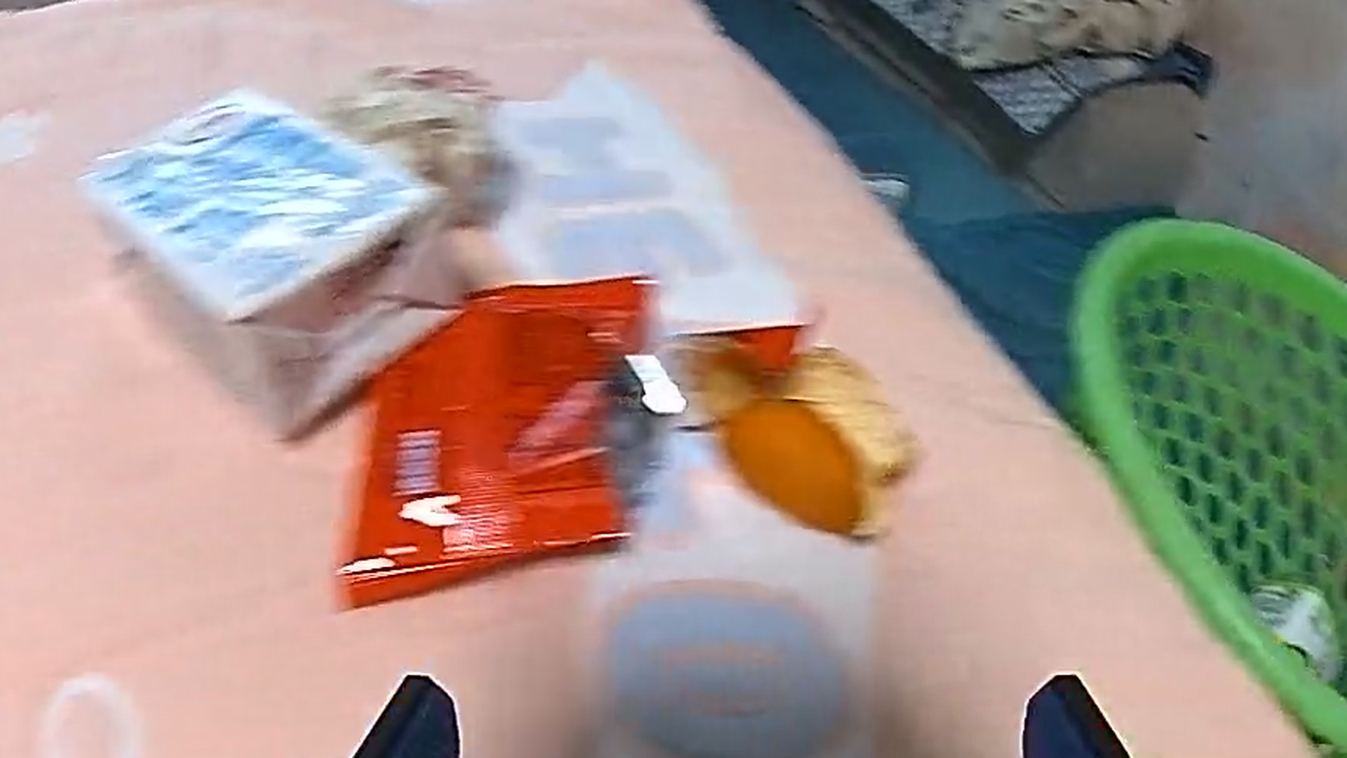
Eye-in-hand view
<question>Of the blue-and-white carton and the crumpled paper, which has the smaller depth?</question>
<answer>The blue-and-white carton and the crumpled paper differ in depth, and the closer of them is the blue-and-white carton.</answer>
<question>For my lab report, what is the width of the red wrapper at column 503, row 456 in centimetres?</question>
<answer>The red wrapper at column 503, row 456 is approximately 7.3 centimeters in width.</answer>
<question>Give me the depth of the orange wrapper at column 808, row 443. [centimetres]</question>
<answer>Seen from the camera, the orange wrapper at column 808, row 443 lies at a depth of 23.8 centimeters.</answer>
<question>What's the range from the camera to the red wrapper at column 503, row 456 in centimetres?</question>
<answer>The red wrapper at column 503, row 456 has a depth from the camera of 22.6 centimeters.</answer>
